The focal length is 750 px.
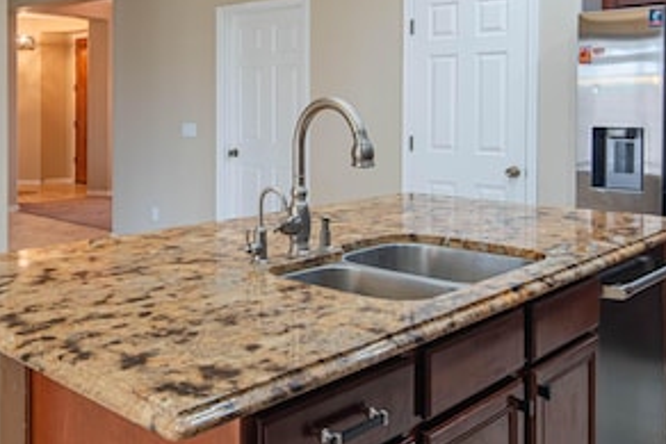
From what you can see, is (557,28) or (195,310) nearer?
(195,310)

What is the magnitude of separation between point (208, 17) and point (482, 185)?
258 centimetres

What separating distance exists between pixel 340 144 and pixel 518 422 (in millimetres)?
3414

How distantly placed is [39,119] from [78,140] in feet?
2.32

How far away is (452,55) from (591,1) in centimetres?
76

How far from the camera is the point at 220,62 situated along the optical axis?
5637 millimetres

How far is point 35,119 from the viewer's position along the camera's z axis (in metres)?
11.0

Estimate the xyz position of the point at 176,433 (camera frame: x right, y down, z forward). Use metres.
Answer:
(-0.19, 0.26, 0.91)

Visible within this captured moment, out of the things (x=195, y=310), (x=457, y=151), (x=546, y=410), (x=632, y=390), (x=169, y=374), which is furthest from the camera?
(x=457, y=151)

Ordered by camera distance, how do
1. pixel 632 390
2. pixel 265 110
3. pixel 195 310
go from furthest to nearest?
1. pixel 265 110
2. pixel 632 390
3. pixel 195 310

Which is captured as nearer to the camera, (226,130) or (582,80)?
(582,80)

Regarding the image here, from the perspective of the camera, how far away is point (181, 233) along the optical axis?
2163mm

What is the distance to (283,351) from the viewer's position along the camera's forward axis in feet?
3.83

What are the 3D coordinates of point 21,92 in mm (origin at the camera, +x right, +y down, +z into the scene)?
(-4815, -1999, 10807)

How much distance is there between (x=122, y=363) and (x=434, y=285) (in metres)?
1.04

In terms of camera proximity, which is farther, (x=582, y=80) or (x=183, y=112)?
(x=183, y=112)

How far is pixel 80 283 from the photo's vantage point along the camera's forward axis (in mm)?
1521

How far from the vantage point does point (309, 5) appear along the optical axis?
5.06 meters

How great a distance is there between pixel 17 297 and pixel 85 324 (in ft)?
0.75

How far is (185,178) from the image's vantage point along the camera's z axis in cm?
603

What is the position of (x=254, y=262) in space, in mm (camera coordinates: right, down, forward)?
(-195, 97, 1806)

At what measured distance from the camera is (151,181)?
6305 millimetres

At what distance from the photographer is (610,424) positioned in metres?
2.28
